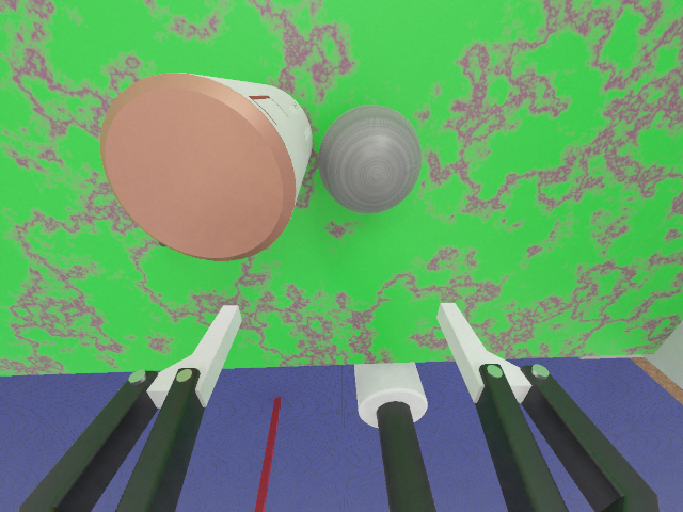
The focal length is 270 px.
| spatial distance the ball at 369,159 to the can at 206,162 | 85 mm |
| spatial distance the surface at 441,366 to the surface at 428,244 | 1501 mm |
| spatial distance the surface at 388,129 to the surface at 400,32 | 77 mm |
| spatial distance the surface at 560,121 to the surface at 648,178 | 102 mm |
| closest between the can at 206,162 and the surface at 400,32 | the can at 206,162 |
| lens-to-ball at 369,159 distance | 147 mm |
